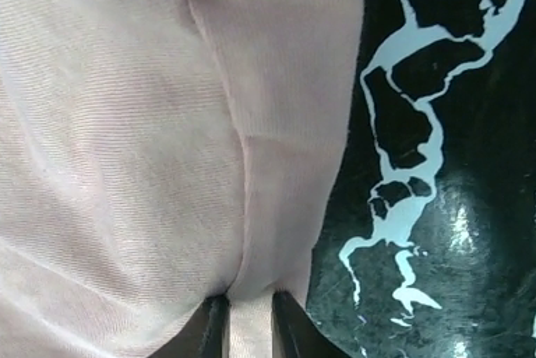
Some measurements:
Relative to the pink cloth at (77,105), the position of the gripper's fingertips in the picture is lower.
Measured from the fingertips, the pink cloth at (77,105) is 67 millimeters away.
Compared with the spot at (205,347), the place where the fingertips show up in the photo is higher.
